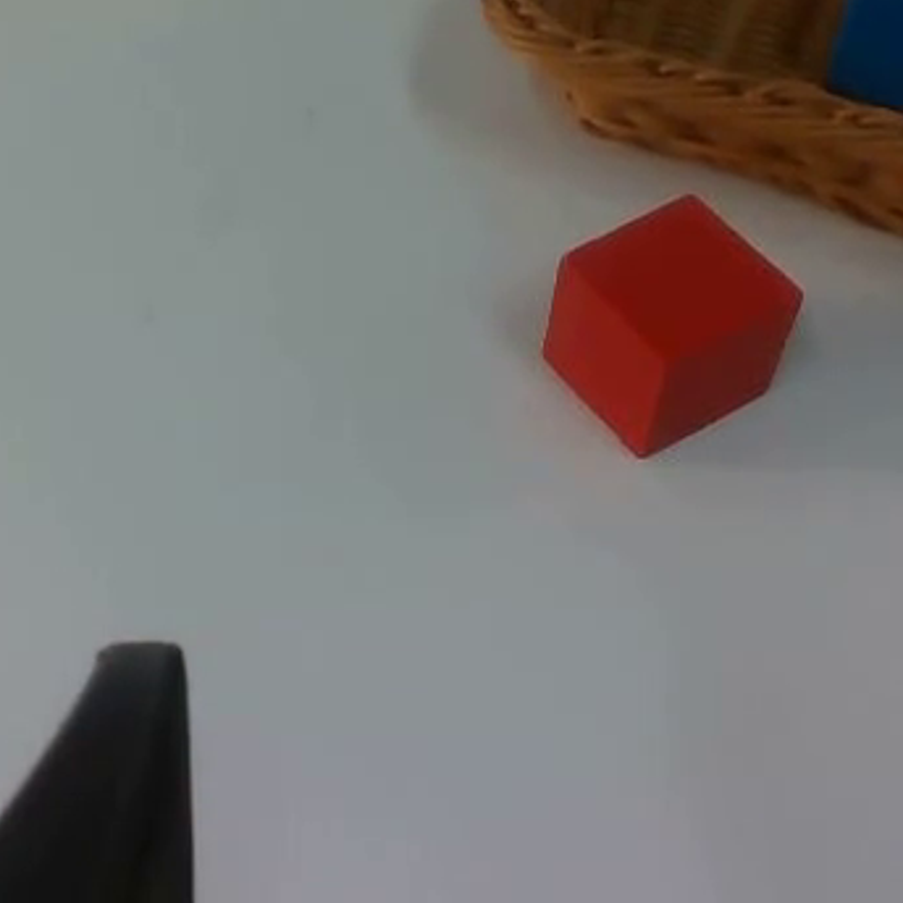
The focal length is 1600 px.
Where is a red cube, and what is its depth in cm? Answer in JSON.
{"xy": [670, 311], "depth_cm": 45.4}
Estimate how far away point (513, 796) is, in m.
0.413
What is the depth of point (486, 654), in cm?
43.8
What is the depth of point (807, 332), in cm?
50.9
